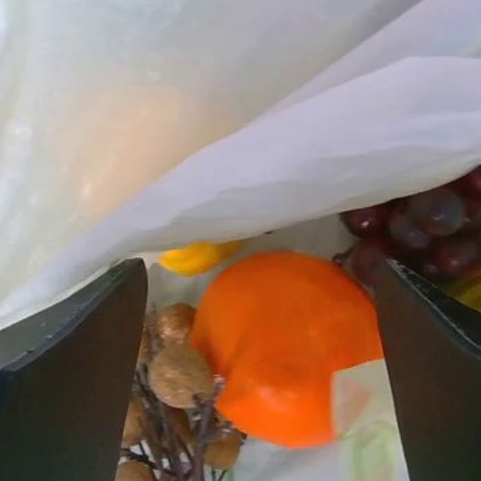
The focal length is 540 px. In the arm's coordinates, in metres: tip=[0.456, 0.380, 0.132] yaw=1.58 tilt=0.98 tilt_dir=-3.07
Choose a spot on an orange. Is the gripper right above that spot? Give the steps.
Orange: at (278, 352)
Where the gripper would land: (271, 267)
Gap right in the image ≈ 0.004 m
Gap up in the image ≈ -0.032 m
Image right, in the arm's axes = (cos(yaw), sin(yaw)) = (cos(1.58), sin(1.58)) = (-0.009, 1.000)
Image up, in the arm's axes = (-sin(yaw), cos(yaw)) = (-1.000, -0.009)
Move = gap right × image right + gap up × image up = 0.004 × (-0.009, 1.000) + (-0.032) × (-1.000, -0.009) = (0.032, 0.004) m
New position = tip + move = (0.456, 0.380) + (0.032, 0.004) = (0.488, 0.384) m
Length of the move = √(0.032² + 0.004²) = 0.032 m
Lined up (within 0.02 m)? 0.032 ≥ 0.02, so no
